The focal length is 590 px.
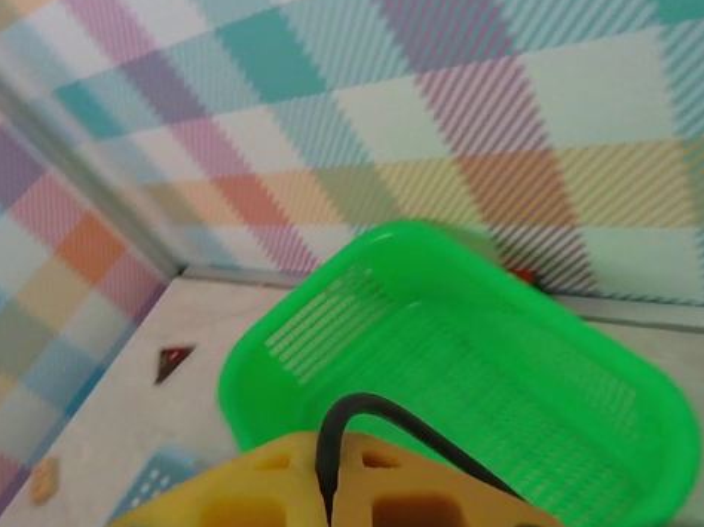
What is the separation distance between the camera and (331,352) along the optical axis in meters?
0.637

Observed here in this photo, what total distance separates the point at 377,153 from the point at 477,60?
154 mm

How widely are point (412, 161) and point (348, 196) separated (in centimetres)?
11.1

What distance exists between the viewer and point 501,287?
48.8 cm

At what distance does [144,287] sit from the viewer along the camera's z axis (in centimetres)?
97.4

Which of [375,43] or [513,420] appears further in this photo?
[513,420]

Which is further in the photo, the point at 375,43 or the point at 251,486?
the point at 375,43

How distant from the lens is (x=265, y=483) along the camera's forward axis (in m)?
0.074

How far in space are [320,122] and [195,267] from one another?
49.8 cm

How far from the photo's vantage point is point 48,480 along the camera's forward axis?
0.743 m

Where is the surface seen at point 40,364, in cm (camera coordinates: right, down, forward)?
(-46.2, 15.0, 84.2)

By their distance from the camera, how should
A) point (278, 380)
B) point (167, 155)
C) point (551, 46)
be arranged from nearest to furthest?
point (551, 46) < point (278, 380) < point (167, 155)

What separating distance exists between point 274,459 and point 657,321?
1.713 feet

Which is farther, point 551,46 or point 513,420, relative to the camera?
point 513,420

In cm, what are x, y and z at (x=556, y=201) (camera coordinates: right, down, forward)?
(17.3, -5.3, 50.3)

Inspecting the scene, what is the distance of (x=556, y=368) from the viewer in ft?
1.587

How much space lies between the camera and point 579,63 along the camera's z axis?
1.292 feet

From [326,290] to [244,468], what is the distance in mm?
533

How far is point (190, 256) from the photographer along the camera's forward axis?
96.7 centimetres

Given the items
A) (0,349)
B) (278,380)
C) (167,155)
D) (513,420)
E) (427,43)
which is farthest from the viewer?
(0,349)

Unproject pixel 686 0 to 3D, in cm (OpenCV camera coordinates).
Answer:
(19.0, -14.9, 33.5)

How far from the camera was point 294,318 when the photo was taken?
23.89 inches

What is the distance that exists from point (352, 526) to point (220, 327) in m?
0.758
